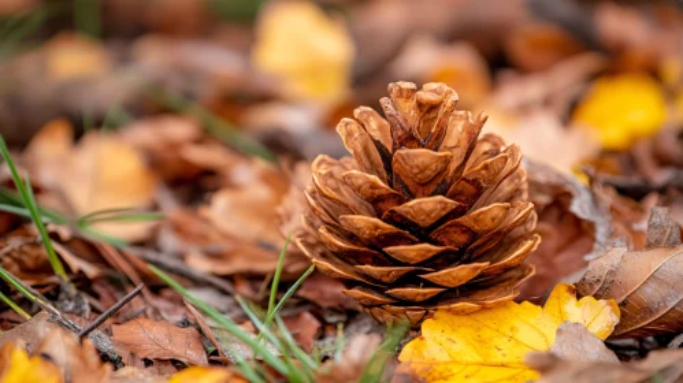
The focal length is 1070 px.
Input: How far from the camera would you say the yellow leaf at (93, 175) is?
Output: That's 16.6 inches.
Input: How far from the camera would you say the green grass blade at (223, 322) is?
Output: That's 10.2 inches.
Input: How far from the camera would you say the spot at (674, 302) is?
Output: That's 10.8 inches.
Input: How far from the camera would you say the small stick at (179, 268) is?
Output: That's 13.0 inches.
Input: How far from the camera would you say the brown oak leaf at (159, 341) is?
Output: That's 11.2 inches.
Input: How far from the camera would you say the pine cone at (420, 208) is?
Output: That's 10.6 inches.
